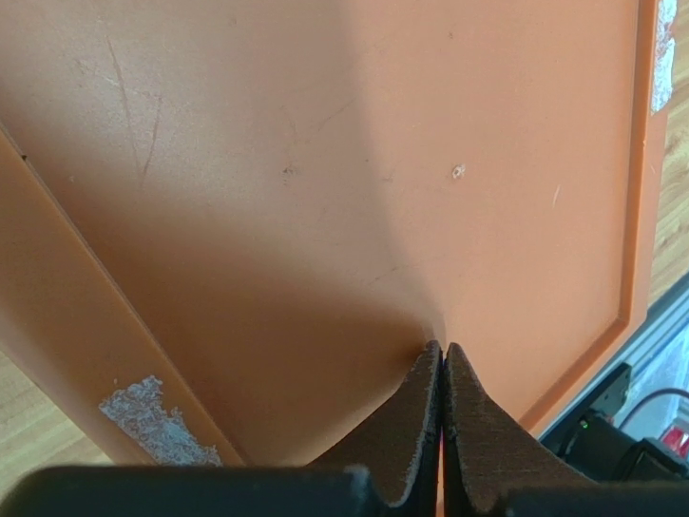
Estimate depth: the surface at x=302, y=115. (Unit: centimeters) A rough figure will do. 10 centimeters
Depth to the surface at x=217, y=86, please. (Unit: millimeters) 91 millimeters
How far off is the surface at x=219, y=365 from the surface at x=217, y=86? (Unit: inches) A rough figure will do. 2 inches
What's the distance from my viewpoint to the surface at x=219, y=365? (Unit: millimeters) 108 millimeters
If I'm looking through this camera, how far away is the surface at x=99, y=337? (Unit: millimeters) 90 millimeters
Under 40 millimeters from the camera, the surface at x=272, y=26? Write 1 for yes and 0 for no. 0
